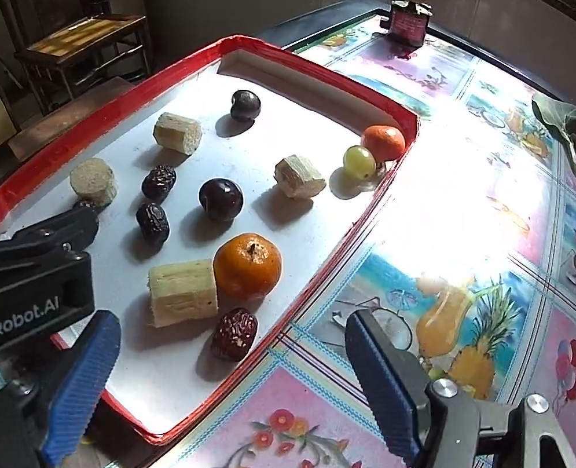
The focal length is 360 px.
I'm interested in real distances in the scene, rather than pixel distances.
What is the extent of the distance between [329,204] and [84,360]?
193 millimetres

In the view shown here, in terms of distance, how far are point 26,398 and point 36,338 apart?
0.020m

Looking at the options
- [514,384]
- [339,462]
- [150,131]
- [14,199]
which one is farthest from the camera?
[150,131]

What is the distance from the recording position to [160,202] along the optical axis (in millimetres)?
229

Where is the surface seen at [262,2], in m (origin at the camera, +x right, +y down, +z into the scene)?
(-0.073, -0.982, 1.288)

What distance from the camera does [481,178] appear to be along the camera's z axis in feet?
0.935

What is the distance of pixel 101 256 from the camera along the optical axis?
20.2 cm

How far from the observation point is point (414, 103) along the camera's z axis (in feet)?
1.121

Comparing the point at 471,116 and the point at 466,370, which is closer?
the point at 466,370

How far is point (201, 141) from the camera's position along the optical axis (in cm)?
26.3

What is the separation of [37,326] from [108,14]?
1628mm

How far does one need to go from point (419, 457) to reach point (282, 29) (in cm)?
48.2

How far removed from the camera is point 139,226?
0.206 metres

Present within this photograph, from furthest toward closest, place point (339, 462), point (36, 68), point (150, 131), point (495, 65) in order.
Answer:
point (36, 68) → point (495, 65) → point (150, 131) → point (339, 462)

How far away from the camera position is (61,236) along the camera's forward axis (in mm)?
114

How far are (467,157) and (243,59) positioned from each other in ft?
0.782

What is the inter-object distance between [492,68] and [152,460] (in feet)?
1.972

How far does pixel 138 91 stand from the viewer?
0.856 ft

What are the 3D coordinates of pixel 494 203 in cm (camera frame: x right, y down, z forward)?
(17.8, -2.4, 26.8)

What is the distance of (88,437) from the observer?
0.140 meters

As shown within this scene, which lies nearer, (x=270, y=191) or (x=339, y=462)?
(x=339, y=462)

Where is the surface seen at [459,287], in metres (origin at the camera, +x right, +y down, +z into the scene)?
(0.117, 0.036, 0.219)

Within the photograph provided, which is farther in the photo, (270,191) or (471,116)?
(471,116)
